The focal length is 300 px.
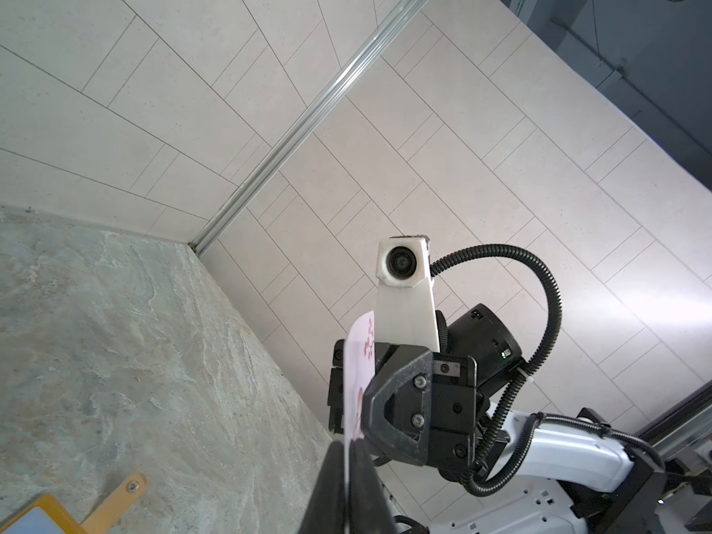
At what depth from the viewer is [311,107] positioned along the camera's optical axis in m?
0.794

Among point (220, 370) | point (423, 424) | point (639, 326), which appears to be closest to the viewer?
point (423, 424)

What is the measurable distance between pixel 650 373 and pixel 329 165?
33.63 inches

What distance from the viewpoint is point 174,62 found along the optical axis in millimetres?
491

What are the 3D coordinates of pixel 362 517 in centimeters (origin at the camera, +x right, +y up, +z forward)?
(0.1, -5.0, 6.0)

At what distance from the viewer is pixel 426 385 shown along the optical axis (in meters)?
0.190

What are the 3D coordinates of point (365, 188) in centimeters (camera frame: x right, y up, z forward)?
(2.1, 18.7, 78.1)

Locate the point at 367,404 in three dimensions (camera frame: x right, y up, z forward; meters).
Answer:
(0.005, -0.059, 0.133)

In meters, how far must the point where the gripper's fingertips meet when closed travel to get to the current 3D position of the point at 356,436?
0.011

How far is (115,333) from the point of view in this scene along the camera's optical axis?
42.9 cm

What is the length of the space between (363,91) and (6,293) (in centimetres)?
77.5

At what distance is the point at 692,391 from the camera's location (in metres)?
0.632

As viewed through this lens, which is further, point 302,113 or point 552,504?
point 302,113

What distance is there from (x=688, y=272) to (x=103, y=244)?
116.5 cm

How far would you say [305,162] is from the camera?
81.3cm

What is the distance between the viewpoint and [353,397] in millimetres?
103

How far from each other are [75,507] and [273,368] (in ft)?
1.455

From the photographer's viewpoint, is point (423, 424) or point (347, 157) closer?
point (423, 424)

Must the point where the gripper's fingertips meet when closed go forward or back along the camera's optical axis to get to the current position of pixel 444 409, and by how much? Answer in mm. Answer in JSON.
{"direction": "forward", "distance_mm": 106}

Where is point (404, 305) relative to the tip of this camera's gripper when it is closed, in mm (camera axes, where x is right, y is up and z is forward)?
(39, 29, 128)

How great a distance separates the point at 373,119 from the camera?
0.786 metres

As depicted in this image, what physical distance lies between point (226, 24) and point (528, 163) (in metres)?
0.665

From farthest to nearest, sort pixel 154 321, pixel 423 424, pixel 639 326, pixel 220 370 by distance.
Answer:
1. pixel 639 326
2. pixel 220 370
3. pixel 154 321
4. pixel 423 424

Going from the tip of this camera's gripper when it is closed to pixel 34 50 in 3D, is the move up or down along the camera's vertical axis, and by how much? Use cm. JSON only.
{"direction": "up", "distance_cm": 30.6}

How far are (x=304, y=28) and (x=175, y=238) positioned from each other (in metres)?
0.551

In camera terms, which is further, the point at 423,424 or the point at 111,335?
the point at 111,335

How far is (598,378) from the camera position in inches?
26.17
